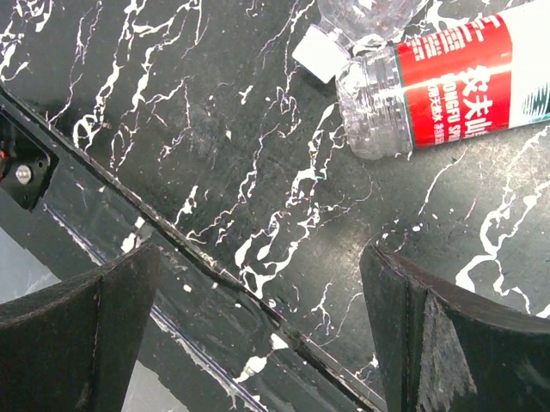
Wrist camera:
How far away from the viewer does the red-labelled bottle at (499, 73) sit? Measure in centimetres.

18 centimetres

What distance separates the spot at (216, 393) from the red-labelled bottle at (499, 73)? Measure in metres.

0.32 metres

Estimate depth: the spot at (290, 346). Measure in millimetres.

303 millimetres

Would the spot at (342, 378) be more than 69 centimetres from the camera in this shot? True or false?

false

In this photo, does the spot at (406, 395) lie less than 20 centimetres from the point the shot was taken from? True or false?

true

